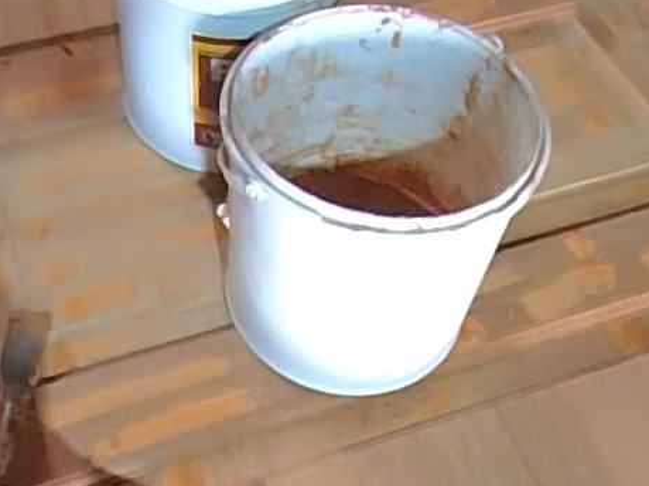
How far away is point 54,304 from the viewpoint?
0.58 meters

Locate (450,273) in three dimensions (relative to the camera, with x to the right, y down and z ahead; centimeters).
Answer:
(7.4, 1.8, 51.8)

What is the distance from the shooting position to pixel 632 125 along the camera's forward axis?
75.5cm

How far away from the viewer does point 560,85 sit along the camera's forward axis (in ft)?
2.54

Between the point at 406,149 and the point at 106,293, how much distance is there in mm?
246

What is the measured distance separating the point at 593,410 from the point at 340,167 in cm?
24.7

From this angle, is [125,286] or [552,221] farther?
[552,221]

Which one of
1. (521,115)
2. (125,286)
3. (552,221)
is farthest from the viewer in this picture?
(552,221)

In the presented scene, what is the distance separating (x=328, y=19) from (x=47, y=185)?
0.27 meters

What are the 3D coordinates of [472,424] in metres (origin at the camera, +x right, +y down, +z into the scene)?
(0.098, 0.123, 0.583)

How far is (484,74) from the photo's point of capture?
53.2 cm

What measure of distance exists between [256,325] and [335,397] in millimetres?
79

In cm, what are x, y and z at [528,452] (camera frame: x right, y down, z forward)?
(13.3, 14.0, 57.9)

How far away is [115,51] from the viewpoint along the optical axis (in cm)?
72.2

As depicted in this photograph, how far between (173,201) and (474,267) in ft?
0.82

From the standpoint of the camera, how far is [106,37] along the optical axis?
0.73 m

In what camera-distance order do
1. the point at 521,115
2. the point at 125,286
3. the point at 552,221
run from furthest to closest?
the point at 552,221 > the point at 125,286 > the point at 521,115

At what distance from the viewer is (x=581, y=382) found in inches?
24.20

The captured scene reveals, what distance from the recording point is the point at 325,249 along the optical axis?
492 millimetres

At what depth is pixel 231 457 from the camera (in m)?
0.54

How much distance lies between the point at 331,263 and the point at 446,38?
0.534ft

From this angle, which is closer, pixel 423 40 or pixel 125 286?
pixel 423 40
